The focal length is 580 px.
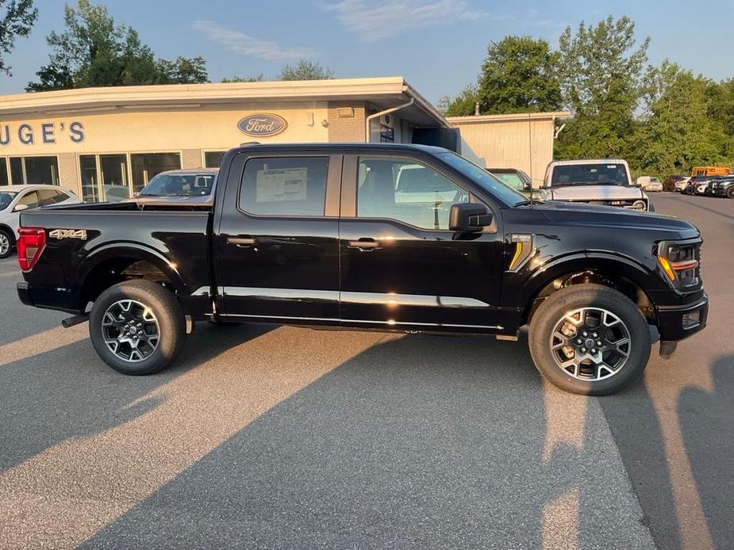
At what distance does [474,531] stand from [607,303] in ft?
7.33

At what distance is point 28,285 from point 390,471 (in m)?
3.83

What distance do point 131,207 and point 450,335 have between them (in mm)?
3534

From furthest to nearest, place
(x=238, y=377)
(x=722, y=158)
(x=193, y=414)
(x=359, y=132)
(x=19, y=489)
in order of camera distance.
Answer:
(x=722, y=158) > (x=359, y=132) > (x=238, y=377) > (x=193, y=414) > (x=19, y=489)

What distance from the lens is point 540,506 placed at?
2926mm

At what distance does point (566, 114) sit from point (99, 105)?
20301 millimetres

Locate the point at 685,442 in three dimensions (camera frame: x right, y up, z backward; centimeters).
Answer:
(197, -104, -358)

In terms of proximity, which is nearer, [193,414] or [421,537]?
[421,537]

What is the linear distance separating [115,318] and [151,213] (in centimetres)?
99

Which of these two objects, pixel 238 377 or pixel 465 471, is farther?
pixel 238 377

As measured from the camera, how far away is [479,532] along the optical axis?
2715 millimetres

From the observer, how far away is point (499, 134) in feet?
92.6

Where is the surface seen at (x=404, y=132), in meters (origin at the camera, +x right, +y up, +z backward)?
(1.36, 5.19, -21.05)

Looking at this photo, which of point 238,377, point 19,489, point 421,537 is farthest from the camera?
point 238,377

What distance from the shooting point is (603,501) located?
297cm

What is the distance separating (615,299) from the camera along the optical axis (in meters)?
4.26

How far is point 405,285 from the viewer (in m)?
4.55

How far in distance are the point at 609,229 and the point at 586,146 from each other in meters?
58.6

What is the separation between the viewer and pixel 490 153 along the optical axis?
94.1 feet

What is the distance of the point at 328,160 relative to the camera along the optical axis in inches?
186

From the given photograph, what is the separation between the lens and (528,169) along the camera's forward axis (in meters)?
28.3

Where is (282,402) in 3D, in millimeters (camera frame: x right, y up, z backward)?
(-627, -955, -4305)
